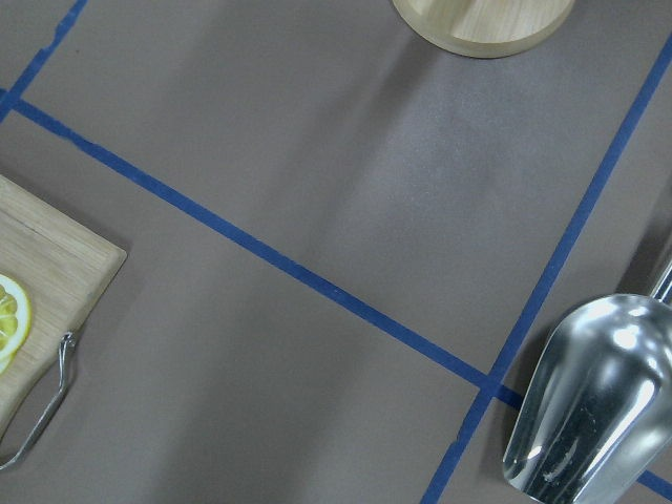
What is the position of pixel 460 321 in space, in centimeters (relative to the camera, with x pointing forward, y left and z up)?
(33.5, -8.5, -4.9)

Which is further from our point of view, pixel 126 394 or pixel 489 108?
pixel 489 108

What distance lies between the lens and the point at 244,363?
32.9 cm

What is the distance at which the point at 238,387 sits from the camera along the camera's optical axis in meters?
0.33

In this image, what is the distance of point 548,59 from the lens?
36.5 centimetres

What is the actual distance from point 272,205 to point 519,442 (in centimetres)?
22.7

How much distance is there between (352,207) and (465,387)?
5.77 inches

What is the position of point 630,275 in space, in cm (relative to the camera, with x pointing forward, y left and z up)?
(34.3, -20.7, -1.8)

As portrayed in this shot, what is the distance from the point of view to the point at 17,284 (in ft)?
1.04

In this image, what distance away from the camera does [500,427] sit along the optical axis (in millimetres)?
326

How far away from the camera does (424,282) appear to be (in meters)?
0.34

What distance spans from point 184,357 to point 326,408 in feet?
0.34

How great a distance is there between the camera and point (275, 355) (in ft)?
1.08

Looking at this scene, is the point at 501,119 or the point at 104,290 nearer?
the point at 104,290

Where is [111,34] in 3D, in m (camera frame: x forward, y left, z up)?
(0.363, 0.169, 0.162)

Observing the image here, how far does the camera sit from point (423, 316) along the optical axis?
33.6 cm

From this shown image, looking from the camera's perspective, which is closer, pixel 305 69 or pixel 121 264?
pixel 121 264

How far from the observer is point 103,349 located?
0.33m

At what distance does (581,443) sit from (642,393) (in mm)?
49

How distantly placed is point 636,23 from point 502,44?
4.37 inches

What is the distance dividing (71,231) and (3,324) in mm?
72
